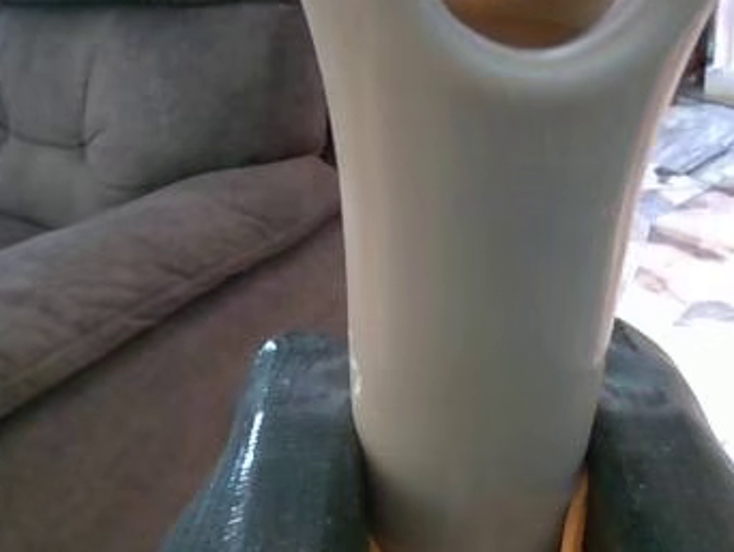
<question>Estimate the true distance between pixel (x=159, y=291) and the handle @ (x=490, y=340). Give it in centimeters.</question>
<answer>Roughly 82.8 centimeters</answer>
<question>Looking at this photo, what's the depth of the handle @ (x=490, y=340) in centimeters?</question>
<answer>Roughly 6.0 centimeters</answer>
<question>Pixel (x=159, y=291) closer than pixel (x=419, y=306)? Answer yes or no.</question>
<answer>No</answer>
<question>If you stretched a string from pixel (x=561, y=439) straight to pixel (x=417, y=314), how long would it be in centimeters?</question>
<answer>Roughly 1.6 centimeters</answer>
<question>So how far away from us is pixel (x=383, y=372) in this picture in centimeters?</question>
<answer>Roughly 6.5 centimeters</answer>
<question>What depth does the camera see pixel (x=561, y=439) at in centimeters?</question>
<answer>Roughly 6.6 centimeters</answer>
